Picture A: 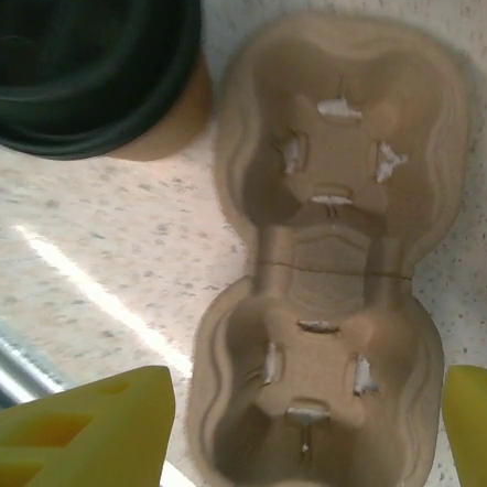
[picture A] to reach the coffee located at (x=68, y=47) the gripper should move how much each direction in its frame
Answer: 6.8 cm left, 6.4 cm up and 6.3 cm forward from the fingertips.
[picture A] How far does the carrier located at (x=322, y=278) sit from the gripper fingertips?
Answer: Approximately 8.6 cm.
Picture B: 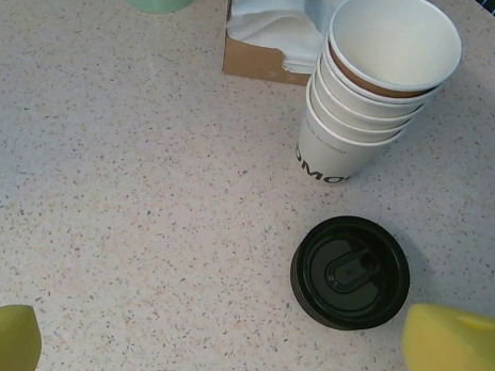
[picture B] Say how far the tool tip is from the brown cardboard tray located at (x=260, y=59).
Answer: approx 38.9 cm
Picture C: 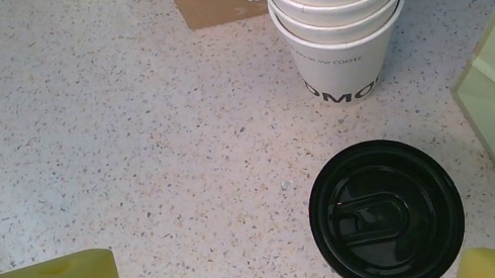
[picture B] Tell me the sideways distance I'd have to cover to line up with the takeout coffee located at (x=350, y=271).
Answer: 11.2 cm right, approximately.
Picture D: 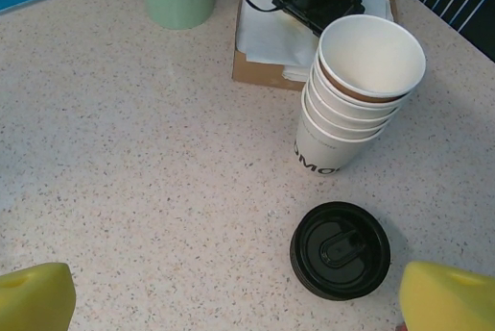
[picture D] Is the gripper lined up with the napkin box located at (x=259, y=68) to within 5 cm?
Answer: No.
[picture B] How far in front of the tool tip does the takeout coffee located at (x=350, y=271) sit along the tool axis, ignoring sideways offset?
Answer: Roughly 20.8 cm ahead of the tips.
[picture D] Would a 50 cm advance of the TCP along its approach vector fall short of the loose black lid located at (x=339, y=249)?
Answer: No.
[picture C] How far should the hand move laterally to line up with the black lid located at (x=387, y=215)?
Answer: Looks like 6.7 cm right.
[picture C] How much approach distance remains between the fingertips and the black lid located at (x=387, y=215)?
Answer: Something like 13.3 cm.
